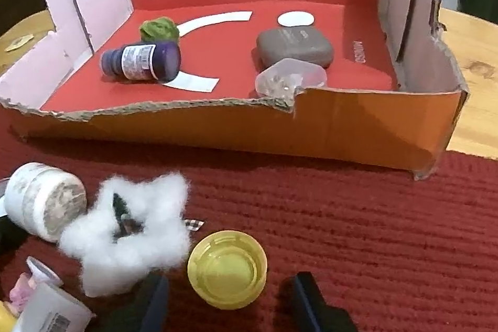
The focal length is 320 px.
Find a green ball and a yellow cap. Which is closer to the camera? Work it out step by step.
Green ball: at (160, 29), depth ≈ 20.9 cm
Yellow cap: at (228, 276), depth ≈ 12.2 cm
Comparison: 12.2 < 20.9
Closer to the camera: yellow cap
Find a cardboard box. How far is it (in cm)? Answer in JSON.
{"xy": [335, 126], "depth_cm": 12.0}
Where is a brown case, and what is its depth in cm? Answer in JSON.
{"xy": [296, 47], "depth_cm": 18.7}
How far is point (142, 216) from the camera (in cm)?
14.0
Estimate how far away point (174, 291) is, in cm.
12.7
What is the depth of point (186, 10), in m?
0.286
